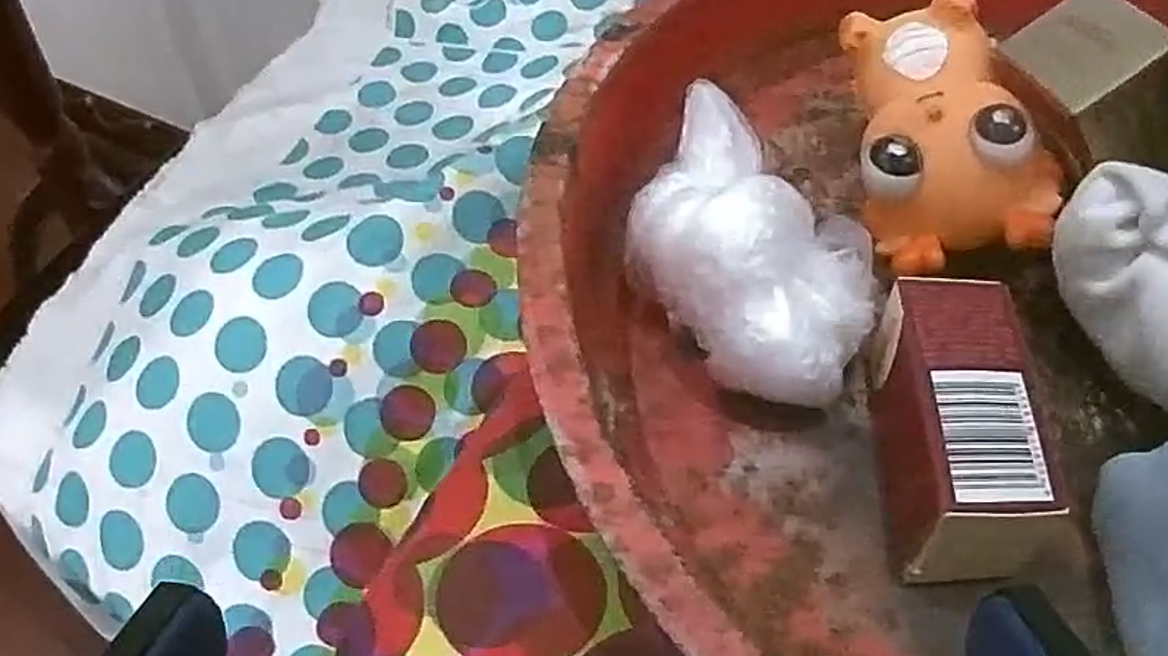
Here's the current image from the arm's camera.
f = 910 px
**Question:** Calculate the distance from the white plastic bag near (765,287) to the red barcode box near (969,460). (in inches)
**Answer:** Straight line: 2.3 inches.

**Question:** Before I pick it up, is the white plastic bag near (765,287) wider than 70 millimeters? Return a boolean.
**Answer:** False

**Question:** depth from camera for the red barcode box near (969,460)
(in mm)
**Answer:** Its depth is about 165 millimeters.

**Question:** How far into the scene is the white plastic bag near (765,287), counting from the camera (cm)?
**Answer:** Looks like 19.4 centimeters.

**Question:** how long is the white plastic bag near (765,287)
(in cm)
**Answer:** That's around 6.1 centimeters.

